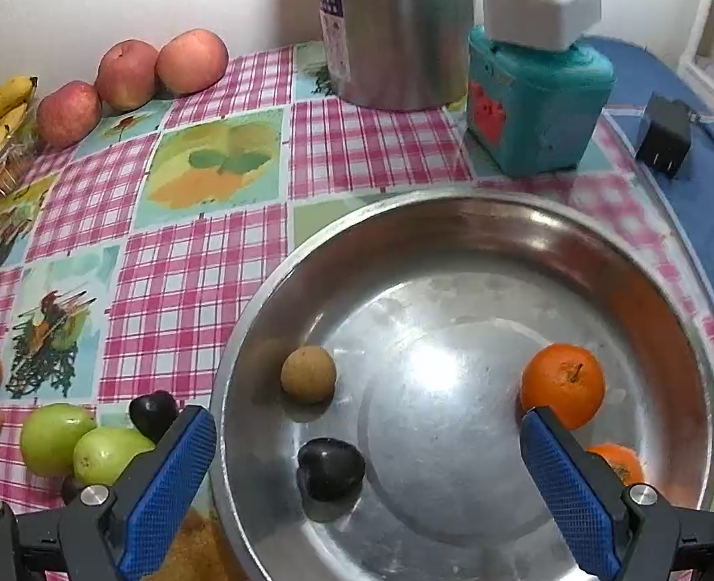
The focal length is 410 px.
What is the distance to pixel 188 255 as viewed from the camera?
24.7 centimetres

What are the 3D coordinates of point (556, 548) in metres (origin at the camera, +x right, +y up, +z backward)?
(0.089, -0.116, -0.141)

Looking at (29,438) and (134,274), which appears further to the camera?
(134,274)

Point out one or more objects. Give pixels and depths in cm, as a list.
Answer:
- teal box (534, 106): 20.1 cm
- longan (307, 373): 17.6 cm
- steel plate (473, 203): 20.6 cm
- black adapter (665, 137): 22.5 cm
- dark fruit (330, 470): 15.4 cm
- tangerine (563, 384): 15.0 cm

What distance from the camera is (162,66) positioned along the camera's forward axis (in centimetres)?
33.0

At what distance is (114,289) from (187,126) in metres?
0.17

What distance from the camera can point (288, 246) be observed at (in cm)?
24.1

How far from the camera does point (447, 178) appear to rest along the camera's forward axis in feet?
0.85

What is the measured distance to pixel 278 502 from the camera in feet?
0.52

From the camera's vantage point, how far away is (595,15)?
0.633 ft

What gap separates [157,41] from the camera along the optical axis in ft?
1.17

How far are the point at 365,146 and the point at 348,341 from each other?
0.491ft

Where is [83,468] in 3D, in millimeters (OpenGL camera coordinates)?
(-118, -75, -133)

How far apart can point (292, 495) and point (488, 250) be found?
160 millimetres

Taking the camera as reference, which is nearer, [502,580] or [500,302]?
[502,580]

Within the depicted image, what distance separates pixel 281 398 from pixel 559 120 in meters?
0.22

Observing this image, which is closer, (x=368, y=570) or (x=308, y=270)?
(x=368, y=570)

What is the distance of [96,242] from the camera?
0.27m
